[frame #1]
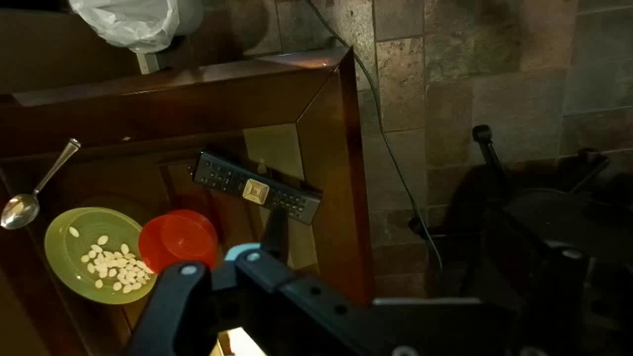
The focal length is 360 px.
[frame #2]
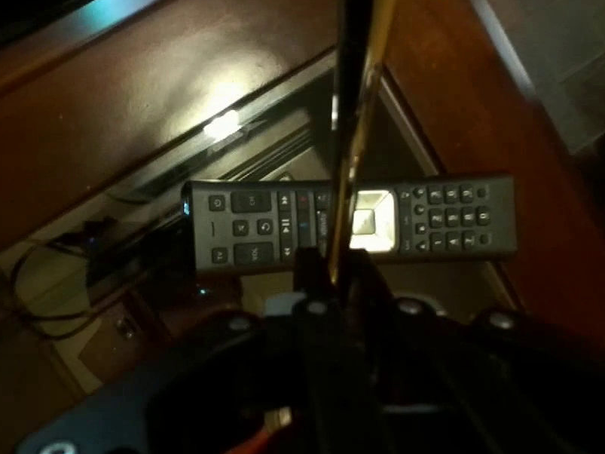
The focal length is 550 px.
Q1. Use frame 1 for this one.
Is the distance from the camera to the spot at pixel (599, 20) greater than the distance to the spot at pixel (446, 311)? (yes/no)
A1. Yes.

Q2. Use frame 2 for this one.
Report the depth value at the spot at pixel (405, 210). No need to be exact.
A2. From the look of it, the spot at pixel (405, 210) is 0.30m from the camera.

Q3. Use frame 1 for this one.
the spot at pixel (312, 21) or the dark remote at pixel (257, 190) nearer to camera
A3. Between the spot at pixel (312, 21) and the dark remote at pixel (257, 190), the lens is nearest to the dark remote at pixel (257, 190).

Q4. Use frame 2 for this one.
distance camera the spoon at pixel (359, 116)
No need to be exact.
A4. The spoon at pixel (359, 116) has a depth from the camera of 0.13m.

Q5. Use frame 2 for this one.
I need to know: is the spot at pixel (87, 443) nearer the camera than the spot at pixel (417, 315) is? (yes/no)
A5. Yes.

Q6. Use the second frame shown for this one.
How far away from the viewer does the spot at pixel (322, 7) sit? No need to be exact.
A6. Looking through the camera, the spot at pixel (322, 7) is about 0.31m away.

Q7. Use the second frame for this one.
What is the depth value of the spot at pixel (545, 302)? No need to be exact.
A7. The distance between the lens and the spot at pixel (545, 302) is 0.37m.

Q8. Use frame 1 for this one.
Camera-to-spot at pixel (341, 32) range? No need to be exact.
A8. The camera is separated from the spot at pixel (341, 32) by 1.23m.

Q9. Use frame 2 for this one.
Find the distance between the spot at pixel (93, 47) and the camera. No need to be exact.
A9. The camera is separated from the spot at pixel (93, 47) by 0.27m.

